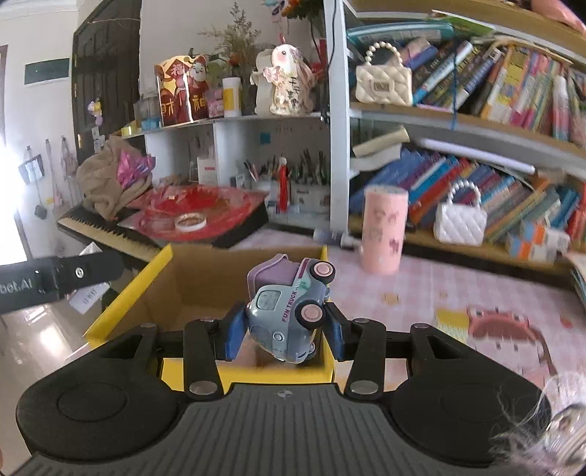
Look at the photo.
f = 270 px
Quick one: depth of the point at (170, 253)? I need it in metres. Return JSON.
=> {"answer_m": 0.39}
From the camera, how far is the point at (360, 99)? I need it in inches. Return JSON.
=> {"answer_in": 20}
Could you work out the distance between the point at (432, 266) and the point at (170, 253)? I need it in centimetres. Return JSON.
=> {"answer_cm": 52}
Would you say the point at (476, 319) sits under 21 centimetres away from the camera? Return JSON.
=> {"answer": false}
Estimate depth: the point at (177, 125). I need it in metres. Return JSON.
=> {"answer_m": 0.79}
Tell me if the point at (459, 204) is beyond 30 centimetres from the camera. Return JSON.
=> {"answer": true}
